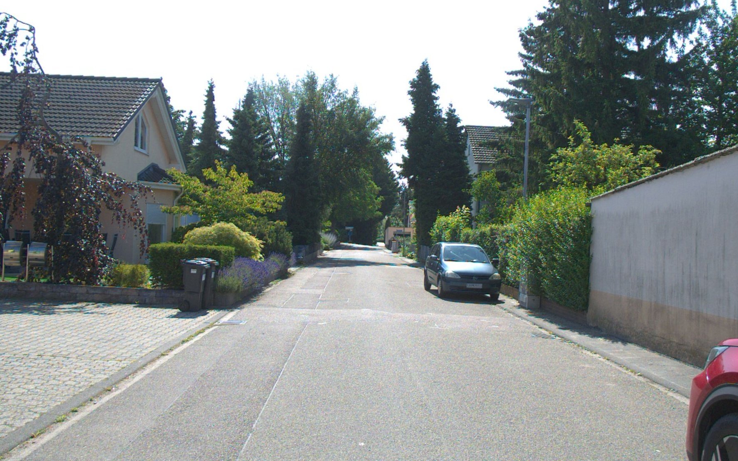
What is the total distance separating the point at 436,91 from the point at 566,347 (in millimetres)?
37910

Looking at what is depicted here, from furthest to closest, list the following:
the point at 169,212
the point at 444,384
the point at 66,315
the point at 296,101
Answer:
the point at 296,101 → the point at 169,212 → the point at 66,315 → the point at 444,384

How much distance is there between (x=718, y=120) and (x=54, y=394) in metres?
29.3

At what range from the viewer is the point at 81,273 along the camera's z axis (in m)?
14.8

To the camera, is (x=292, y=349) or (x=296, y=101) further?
(x=296, y=101)

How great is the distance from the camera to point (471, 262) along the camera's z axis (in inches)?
705

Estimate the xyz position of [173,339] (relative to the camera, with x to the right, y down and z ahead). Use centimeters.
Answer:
(-278, 149, 962)

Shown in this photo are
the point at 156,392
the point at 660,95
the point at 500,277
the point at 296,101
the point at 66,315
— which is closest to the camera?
the point at 156,392

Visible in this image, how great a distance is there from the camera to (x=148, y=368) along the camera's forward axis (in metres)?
7.74

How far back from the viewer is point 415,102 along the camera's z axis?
45.9m

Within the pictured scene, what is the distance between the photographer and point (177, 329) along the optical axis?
35.3 feet

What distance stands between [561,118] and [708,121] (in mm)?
6076

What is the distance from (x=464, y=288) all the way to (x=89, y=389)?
480 inches

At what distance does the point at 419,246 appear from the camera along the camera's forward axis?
45.3 m

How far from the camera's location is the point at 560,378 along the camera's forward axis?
756 centimetres

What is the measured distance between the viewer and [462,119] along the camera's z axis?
147ft

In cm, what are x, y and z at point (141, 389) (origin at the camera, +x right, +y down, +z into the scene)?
(-224, 150, 665)

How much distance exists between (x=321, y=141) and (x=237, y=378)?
35348 millimetres

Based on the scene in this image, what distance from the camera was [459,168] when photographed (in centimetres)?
4426

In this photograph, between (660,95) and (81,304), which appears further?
(660,95)

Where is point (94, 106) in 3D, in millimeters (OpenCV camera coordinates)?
(-8968, -3854, 22119)

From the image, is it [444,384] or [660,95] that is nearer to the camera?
[444,384]

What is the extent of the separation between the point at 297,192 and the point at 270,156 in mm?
2624
